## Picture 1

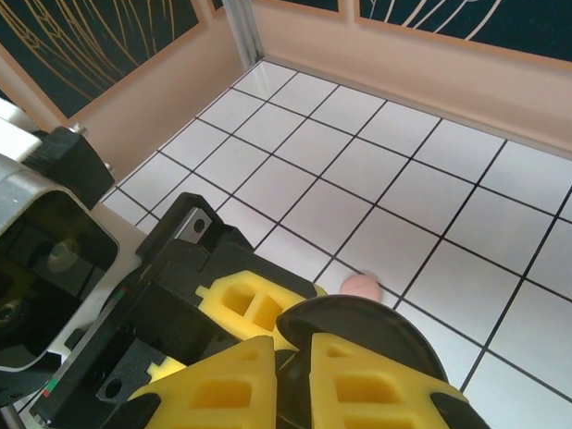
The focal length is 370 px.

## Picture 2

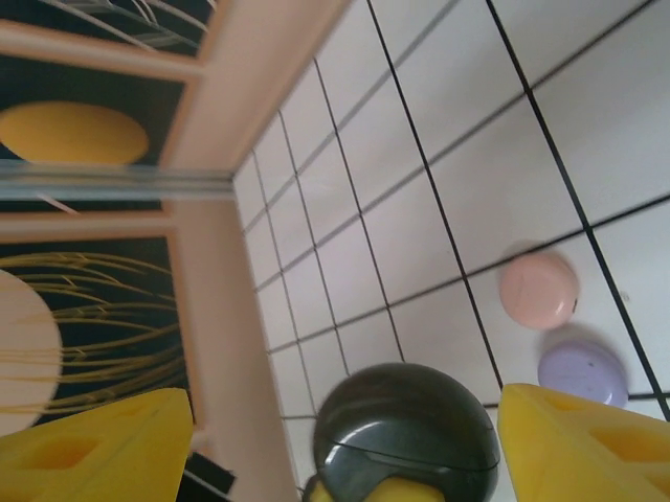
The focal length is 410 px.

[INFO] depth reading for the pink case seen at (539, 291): 0.260 m.
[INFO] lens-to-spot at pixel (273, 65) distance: 0.523 m.
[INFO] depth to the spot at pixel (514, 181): 0.288 m.
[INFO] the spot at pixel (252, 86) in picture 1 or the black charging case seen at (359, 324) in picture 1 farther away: The spot at pixel (252, 86) in picture 1.
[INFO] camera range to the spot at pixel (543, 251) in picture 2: 0.273 m.
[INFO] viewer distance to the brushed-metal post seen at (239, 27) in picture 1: 0.767 m.
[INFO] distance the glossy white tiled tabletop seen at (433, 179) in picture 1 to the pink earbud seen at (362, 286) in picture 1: 0.201 m.
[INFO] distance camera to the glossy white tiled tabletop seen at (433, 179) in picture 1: 0.523 m.
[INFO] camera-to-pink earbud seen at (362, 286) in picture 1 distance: 0.435 m.
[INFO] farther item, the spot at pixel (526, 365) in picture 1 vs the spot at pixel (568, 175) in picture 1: The spot at pixel (568, 175) in picture 1.
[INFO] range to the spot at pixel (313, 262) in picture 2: 0.517 m.
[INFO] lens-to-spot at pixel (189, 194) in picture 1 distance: 0.155 m.
